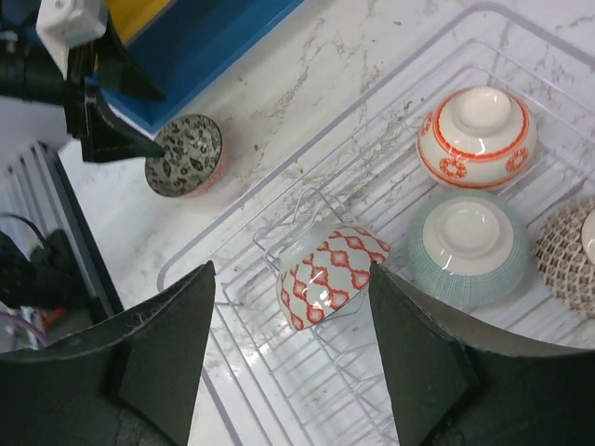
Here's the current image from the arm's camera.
If the leaf-print bowl located at (x=192, y=164) is the target, which direction of camera turn would correct the aim, right or left?
left

Facing the same way as the lens, would the leaf-print bowl located at (x=192, y=164) be off to your left or right?
left

